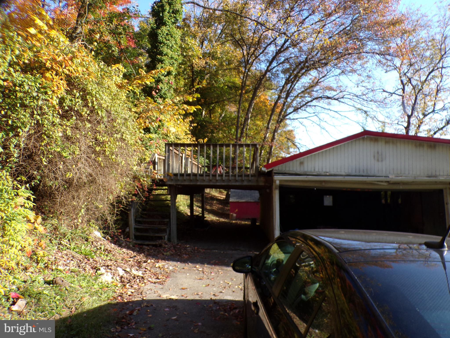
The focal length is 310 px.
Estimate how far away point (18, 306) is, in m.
3.96
